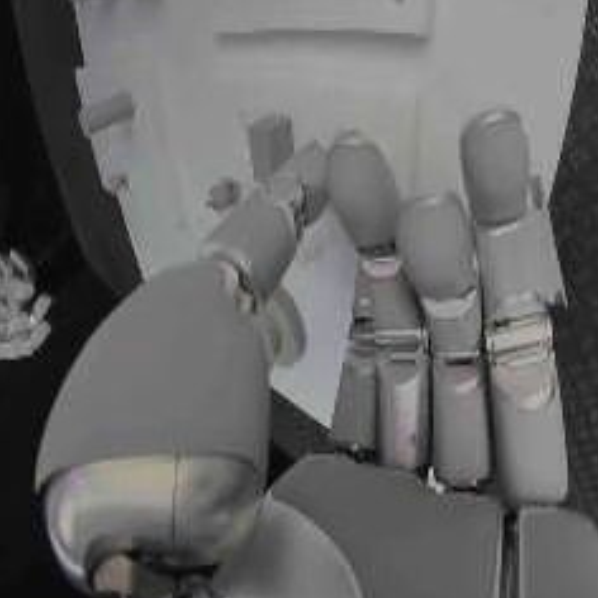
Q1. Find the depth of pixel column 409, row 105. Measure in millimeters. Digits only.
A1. 110

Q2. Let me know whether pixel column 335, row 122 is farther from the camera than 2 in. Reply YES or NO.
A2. YES

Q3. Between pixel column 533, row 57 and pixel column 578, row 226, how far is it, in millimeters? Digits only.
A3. 53

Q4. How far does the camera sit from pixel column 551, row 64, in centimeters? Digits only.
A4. 8.1

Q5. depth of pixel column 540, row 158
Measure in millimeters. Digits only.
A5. 97

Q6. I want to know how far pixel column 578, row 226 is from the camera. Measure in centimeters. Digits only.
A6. 10.0

